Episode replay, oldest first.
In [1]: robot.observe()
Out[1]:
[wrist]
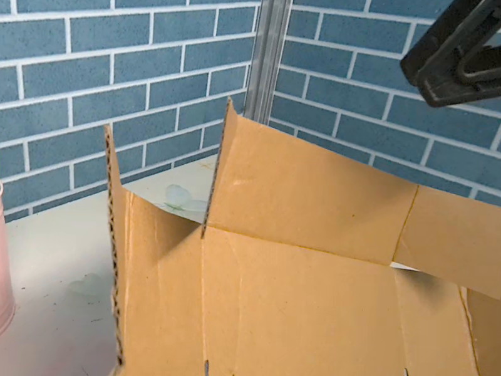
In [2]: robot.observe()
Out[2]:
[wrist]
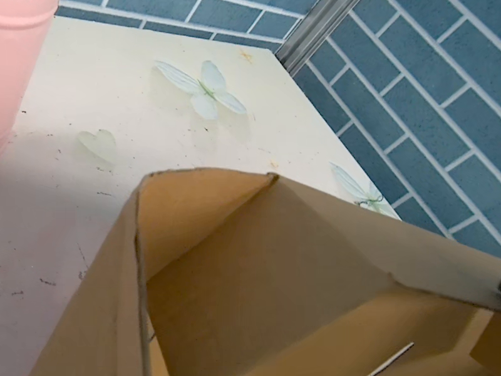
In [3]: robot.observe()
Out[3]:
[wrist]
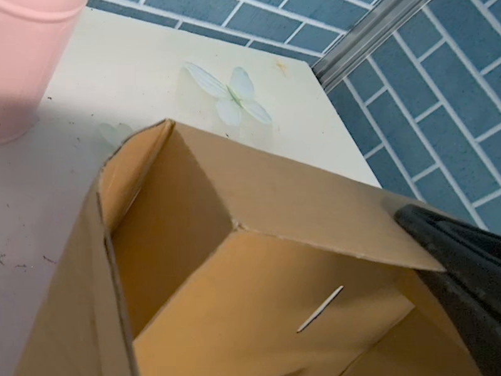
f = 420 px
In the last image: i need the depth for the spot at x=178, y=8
Maybe 496 mm.
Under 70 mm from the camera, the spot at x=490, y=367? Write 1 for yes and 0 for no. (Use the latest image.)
0
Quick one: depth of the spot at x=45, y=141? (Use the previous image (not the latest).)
The camera is 286 mm from the spot at x=45, y=141.
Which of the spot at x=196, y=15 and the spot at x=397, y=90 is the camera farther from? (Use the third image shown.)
The farther one is the spot at x=397, y=90.
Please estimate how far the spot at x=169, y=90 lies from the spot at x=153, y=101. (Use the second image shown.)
My estimate is 35 mm.
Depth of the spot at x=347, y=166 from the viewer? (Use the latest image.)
It's roughly 606 mm from the lens.
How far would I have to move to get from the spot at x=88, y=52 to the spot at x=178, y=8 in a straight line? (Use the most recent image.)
Around 157 mm.
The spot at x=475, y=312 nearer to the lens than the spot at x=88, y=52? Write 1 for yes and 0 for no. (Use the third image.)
1
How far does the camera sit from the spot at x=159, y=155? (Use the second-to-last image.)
The camera is 366 mm from the spot at x=159, y=155.
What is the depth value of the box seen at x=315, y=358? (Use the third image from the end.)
Maybe 222 mm.
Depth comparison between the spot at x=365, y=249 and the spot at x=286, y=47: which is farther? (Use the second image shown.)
The spot at x=286, y=47 is more distant.
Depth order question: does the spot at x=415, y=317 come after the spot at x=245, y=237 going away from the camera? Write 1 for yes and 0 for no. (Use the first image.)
1
